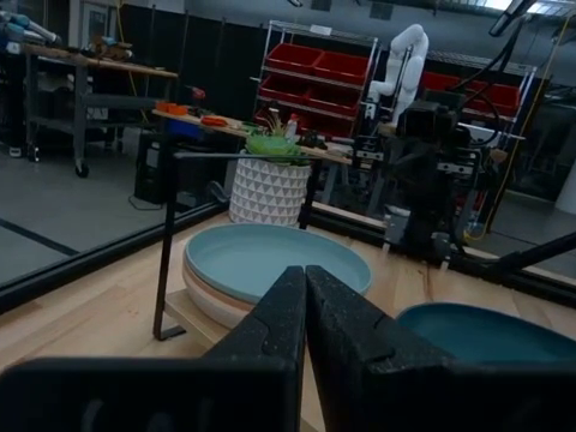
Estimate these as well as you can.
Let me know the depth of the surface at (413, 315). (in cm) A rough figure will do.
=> 33cm
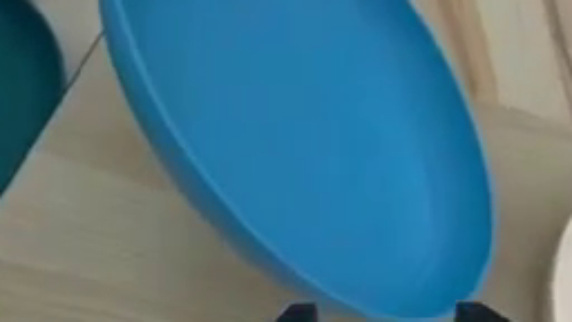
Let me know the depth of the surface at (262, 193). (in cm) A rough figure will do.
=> 25cm
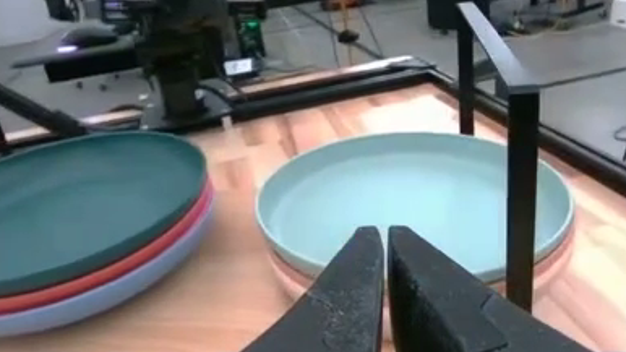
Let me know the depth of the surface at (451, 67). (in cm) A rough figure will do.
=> 79cm
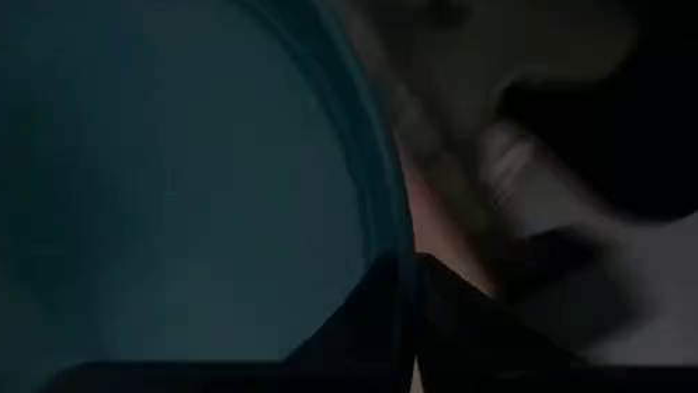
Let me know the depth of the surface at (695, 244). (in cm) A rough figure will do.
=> 14cm
